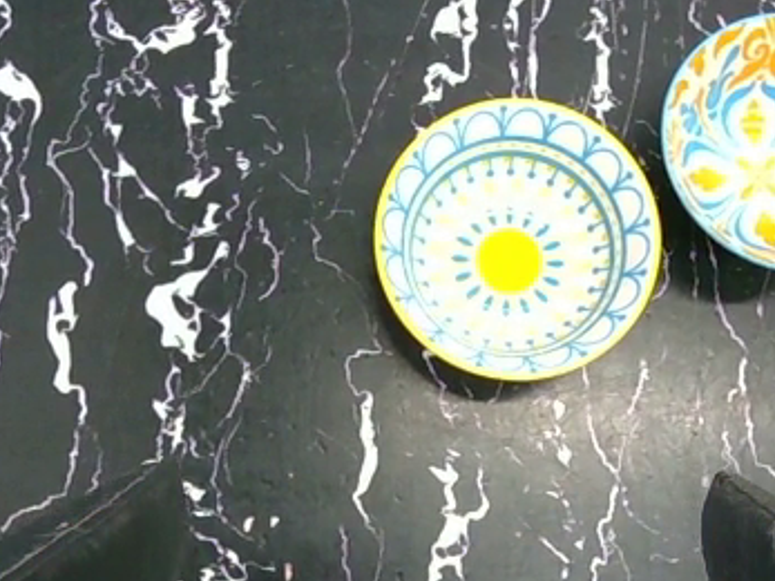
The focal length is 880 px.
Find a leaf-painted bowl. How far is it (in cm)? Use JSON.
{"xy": [519, 222], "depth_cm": 41.7}
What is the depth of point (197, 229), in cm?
42.0
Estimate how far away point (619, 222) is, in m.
0.392
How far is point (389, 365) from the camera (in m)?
0.417
